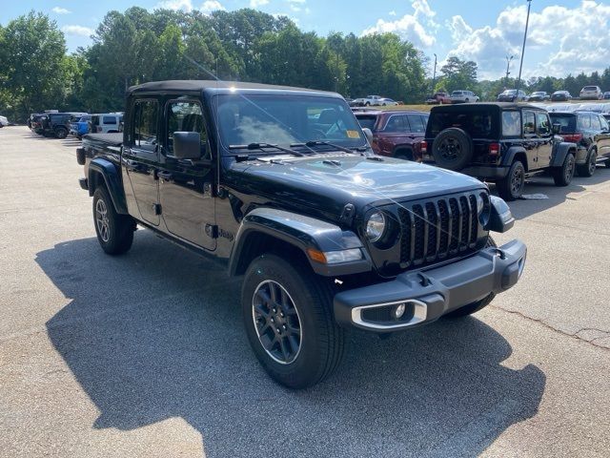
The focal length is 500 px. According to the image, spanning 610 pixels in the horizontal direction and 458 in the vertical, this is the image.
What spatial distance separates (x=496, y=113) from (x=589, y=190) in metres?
3.65

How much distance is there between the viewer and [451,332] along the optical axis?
3992 millimetres

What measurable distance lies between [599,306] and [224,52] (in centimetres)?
5955

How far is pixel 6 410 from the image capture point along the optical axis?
2.98 meters

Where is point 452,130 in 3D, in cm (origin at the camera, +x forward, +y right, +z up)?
(895, 264, 177)

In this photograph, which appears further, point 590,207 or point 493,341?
point 590,207

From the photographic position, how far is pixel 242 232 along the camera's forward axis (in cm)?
329

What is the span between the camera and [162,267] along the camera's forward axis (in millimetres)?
5594

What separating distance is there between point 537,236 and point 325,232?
17.4ft

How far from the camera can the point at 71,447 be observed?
8.75ft

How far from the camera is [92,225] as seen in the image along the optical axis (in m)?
7.61

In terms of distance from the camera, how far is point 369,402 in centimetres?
308

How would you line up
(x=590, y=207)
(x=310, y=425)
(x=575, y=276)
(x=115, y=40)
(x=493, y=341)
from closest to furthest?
(x=310, y=425) → (x=493, y=341) → (x=575, y=276) → (x=590, y=207) → (x=115, y=40)

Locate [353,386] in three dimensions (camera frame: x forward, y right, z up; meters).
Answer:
(3.25, 0.31, -1.03)

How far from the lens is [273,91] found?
4.29 metres

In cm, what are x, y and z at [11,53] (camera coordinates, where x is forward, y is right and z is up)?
(5266, -3092, 1845)

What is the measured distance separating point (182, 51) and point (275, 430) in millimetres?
56224

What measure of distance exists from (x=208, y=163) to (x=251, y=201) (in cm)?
59

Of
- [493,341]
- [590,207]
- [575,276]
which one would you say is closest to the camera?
[493,341]

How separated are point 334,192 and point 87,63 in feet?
210

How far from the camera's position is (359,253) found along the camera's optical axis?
9.23 ft

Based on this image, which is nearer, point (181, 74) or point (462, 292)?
point (462, 292)
